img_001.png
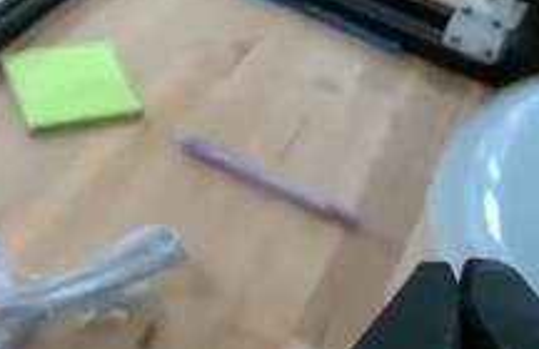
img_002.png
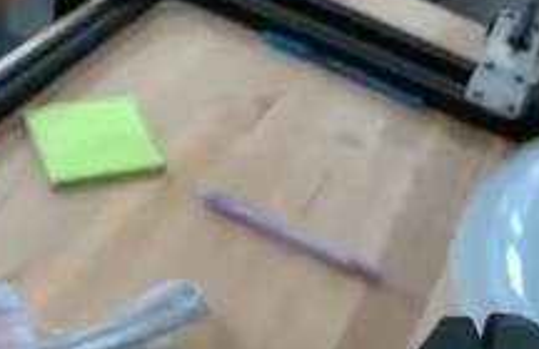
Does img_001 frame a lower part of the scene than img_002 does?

yes

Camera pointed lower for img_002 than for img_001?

no

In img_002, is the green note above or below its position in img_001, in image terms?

below

